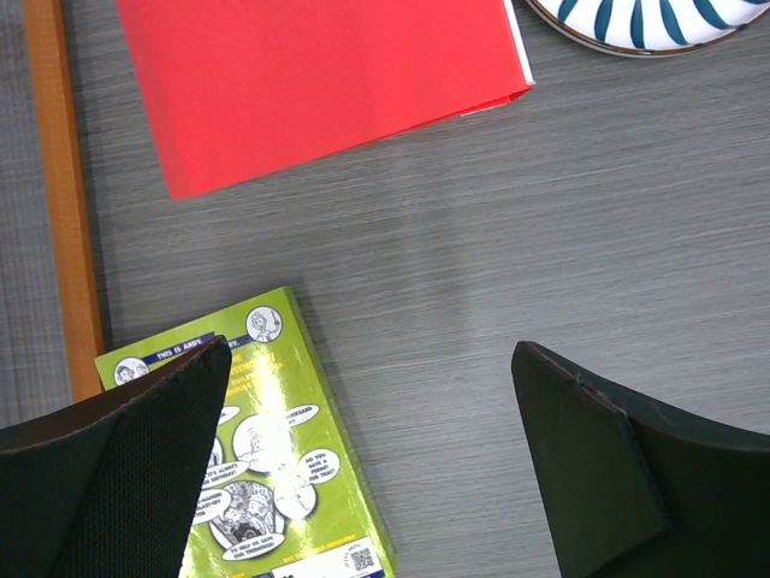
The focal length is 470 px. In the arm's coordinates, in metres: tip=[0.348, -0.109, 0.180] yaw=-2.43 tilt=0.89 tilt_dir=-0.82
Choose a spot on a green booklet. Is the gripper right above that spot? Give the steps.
Green booklet: pixel (286, 511)
Spot straight below the gripper: (390, 322)
Offset right in the image: about -0.064 m
Offset up in the image: about -0.117 m
Image right, in the arm's axes = (cos(yaw), sin(yaw)) = (cos(-2.43), sin(-2.43)) = (-0.757, -0.653)
Image up, in the arm's axes = (-sin(yaw), cos(yaw)) = (0.653, -0.757)
Move = offset right * image right + offset up * image up = -0.064 * (-0.757, -0.653) + (-0.117) * (0.653, -0.757) = (-0.028, 0.130) m
New position = tip + move = (0.348, -0.109) + (-0.028, 0.130) = (0.320, 0.021) m
Distance to move = sqrt((-0.028)^2 + 0.130^2) = 0.133 m
Lined up (within 0.02 m)? 0.133 >= 0.02, so no
